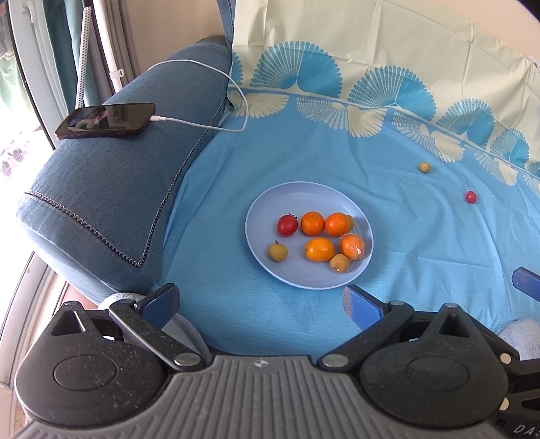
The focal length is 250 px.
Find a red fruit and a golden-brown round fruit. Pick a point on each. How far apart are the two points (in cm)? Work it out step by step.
Red fruit: at (287, 224), depth: about 36.9 cm
Golden-brown round fruit: at (319, 249), depth: about 34.0 cm
Difference in the image plane: about 5.4 cm
Depth difference = 36.9 - 34.0 = 2.9 cm
Distance = sqrt(difference in the image plane^2 + depth difference^2) = sqrt(5.4^2 + 2.9^2) = 6.1 cm
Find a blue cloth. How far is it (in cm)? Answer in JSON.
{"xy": [441, 249], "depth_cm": 37.4}
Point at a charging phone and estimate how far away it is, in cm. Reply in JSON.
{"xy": [117, 119], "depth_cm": 29.1}
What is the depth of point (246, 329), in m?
0.303
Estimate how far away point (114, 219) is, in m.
0.258
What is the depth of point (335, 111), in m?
0.605
